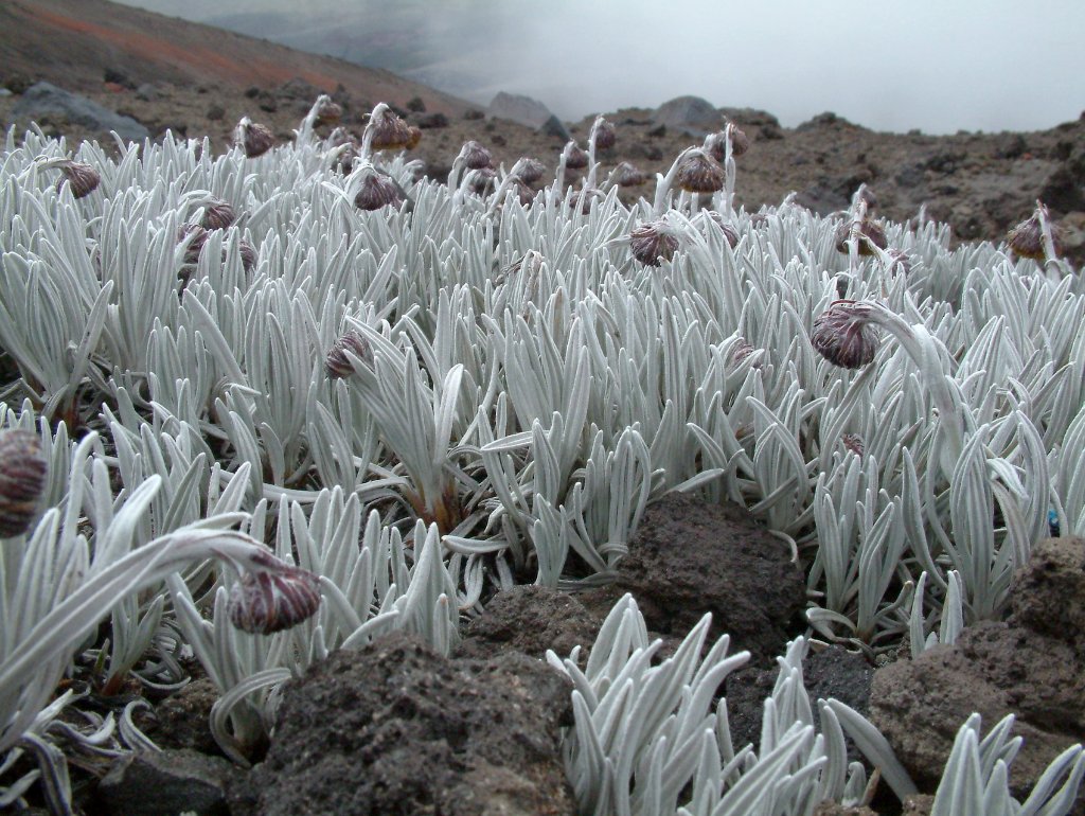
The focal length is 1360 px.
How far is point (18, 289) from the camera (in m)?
0.694
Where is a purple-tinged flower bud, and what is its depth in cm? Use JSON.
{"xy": [273, 599], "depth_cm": 44.3}
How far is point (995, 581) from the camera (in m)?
0.598
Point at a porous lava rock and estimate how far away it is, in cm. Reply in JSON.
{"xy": [713, 575], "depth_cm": 59.2}
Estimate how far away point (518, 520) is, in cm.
64.2
